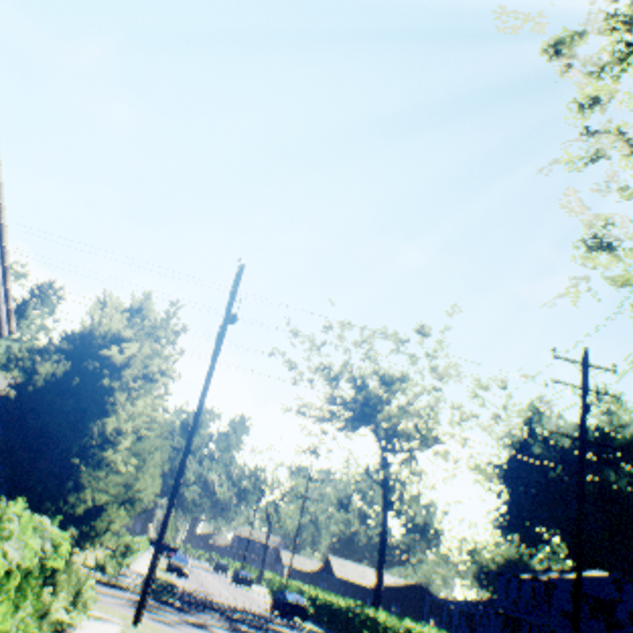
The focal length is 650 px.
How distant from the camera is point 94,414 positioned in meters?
11.6

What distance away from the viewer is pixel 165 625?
2324cm

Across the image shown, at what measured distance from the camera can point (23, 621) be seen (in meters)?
9.77

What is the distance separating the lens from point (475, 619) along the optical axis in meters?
76.4

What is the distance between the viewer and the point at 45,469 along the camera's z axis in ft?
37.2

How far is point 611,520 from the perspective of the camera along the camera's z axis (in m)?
83.0

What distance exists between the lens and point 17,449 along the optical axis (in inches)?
433

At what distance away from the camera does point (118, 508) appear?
1364 centimetres

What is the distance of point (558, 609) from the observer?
63972 millimetres
